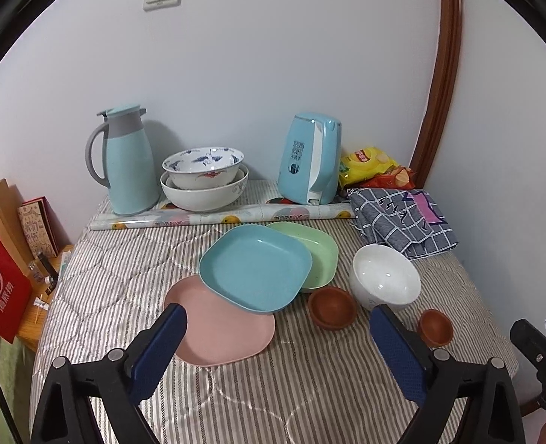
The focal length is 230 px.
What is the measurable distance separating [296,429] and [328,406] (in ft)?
0.162

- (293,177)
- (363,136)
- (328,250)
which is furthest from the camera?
(363,136)

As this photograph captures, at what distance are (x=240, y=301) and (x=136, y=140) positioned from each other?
0.383 meters

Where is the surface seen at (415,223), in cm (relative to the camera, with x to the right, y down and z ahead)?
(33.5, -0.3, 47.1)

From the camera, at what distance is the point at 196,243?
41.2cm

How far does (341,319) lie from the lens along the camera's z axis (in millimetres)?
297

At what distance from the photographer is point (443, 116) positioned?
1.755 feet

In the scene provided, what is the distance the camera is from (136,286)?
32.0cm

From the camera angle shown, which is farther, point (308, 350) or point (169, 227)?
point (169, 227)

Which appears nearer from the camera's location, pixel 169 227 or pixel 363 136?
pixel 169 227

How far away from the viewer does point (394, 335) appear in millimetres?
80

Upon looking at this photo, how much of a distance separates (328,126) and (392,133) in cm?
36.5

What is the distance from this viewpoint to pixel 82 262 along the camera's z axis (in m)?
0.339

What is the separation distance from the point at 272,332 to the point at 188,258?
203 millimetres

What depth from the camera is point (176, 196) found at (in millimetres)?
414

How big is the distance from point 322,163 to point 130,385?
16.74 inches

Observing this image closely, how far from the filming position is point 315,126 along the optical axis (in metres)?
0.439

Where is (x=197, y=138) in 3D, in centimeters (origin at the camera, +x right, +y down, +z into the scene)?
(-19.0, -21.3, 53.6)

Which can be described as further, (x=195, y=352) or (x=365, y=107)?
(x=365, y=107)

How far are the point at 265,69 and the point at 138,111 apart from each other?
0.305 m

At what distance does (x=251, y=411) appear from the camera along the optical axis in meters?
0.198

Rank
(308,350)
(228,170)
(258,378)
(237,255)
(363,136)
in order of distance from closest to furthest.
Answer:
(258,378) → (308,350) → (237,255) → (228,170) → (363,136)

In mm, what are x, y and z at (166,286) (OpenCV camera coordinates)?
(-170, 99, 330)
